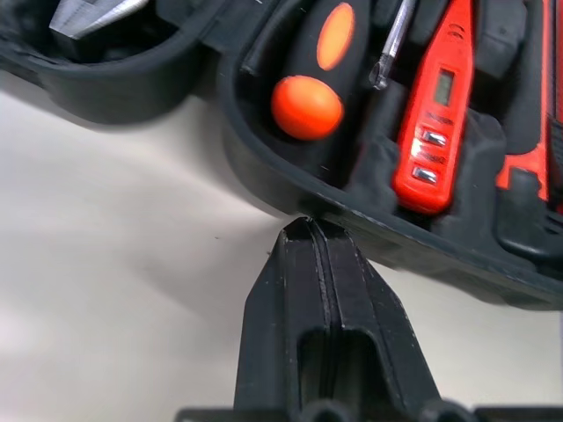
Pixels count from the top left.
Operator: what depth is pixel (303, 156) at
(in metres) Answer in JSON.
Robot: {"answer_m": 0.097}
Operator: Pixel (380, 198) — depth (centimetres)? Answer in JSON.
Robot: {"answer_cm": 9.0}
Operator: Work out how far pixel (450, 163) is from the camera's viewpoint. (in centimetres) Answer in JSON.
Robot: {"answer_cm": 9.7}
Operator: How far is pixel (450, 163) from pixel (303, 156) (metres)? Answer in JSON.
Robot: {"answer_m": 0.041}
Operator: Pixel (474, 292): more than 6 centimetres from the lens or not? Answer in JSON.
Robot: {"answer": true}
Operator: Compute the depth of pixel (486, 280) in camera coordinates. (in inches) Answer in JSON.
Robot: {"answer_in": 3.7}
